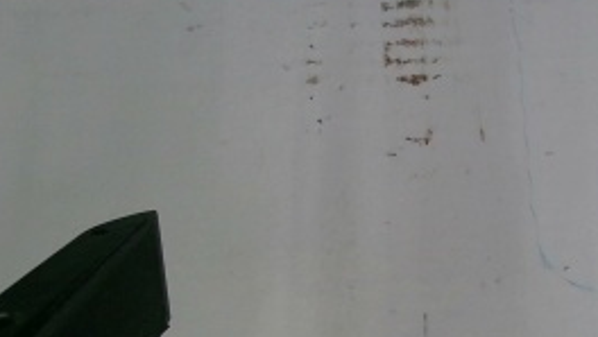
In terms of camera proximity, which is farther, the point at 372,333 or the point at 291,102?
the point at 291,102

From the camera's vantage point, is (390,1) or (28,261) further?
(390,1)

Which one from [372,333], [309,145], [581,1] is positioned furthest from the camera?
[581,1]

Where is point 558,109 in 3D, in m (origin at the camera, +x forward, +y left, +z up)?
(0.265, -0.146, 0.033)

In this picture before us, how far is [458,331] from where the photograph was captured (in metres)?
0.24

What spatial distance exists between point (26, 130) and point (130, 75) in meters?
0.06

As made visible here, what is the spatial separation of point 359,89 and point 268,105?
4.9 centimetres

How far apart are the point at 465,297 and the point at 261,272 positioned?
10.4cm

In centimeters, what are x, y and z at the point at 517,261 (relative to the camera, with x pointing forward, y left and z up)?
(24.6, -11.5, -4.9)

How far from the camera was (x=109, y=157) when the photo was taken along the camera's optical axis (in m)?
0.26

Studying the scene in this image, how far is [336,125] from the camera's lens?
0.26m

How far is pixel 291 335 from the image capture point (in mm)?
237

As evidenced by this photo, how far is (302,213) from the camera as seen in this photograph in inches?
9.86

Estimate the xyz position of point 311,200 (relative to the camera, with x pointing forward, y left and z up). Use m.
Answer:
(0.252, -0.007, -0.016)

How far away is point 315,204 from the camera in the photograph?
25.2 cm

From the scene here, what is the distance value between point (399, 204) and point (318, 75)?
81 millimetres

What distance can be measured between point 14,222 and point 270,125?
0.428 ft

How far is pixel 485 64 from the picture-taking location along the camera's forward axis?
0.887 ft

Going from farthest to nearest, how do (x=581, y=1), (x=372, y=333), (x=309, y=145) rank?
1. (x=581, y=1)
2. (x=309, y=145)
3. (x=372, y=333)

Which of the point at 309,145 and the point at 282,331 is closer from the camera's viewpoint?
the point at 282,331

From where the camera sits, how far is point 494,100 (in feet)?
0.87

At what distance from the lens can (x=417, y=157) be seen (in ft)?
0.85

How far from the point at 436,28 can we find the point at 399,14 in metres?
0.02
